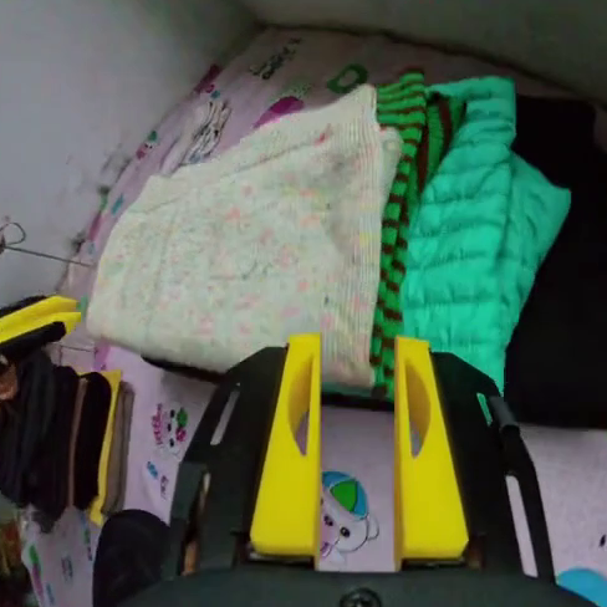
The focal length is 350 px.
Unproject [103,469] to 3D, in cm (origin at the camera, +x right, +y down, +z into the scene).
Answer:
(-38.7, 29.7, 55.9)

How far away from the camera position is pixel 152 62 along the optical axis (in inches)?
38.59

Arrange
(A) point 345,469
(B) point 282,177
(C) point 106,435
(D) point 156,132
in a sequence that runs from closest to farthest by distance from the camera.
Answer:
1. (B) point 282,177
2. (A) point 345,469
3. (C) point 106,435
4. (D) point 156,132

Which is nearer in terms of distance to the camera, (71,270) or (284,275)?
(284,275)

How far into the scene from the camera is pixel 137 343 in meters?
0.338

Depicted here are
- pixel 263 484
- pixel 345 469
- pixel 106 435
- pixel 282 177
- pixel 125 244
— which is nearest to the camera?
pixel 263 484

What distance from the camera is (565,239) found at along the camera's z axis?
0.750 feet

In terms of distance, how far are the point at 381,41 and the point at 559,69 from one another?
0.399 metres

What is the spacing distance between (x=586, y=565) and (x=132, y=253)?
57.9cm

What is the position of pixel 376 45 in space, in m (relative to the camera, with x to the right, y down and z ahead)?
(0.129, -0.537, 0.606)

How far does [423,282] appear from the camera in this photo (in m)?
0.231

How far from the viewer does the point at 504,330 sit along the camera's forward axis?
0.204 metres

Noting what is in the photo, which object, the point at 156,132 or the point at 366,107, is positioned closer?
the point at 366,107

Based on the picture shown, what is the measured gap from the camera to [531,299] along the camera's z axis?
0.228 meters

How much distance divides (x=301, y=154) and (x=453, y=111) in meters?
0.133

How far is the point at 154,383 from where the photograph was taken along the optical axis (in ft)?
2.009

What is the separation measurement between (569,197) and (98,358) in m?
0.951

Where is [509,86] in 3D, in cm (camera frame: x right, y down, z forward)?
(17.1, -19.6, 23.9)

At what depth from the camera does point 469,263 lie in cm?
20.9

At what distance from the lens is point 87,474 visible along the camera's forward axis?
53.5 cm

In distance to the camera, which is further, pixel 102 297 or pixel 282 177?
pixel 102 297

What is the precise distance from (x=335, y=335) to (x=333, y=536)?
0.267 m

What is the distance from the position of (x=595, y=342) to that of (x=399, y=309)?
0.151 meters
